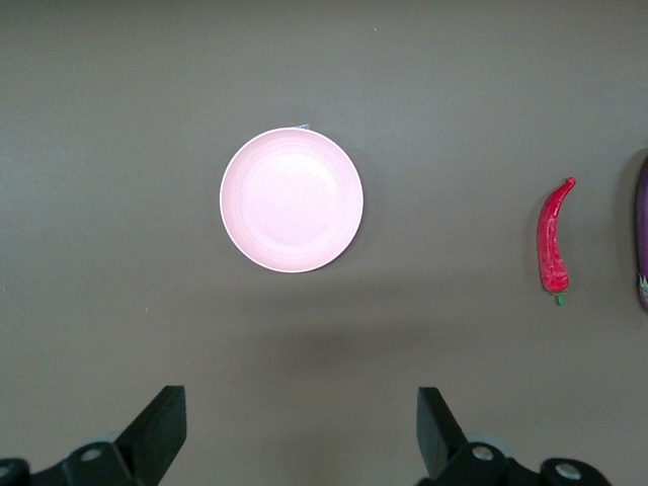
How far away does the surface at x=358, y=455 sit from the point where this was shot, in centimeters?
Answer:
Somewhere near 59.9cm.
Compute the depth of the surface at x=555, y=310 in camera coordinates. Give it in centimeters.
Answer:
Estimated at 56.3cm.
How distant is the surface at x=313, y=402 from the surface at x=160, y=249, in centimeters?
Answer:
roughly 32.5cm
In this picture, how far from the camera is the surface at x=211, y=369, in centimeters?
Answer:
Roughly 59.7cm from the viewpoint.
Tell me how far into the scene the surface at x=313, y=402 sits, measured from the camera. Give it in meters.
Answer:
It's roughly 0.595m from the lens.
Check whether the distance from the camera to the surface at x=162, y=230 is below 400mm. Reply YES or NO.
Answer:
NO
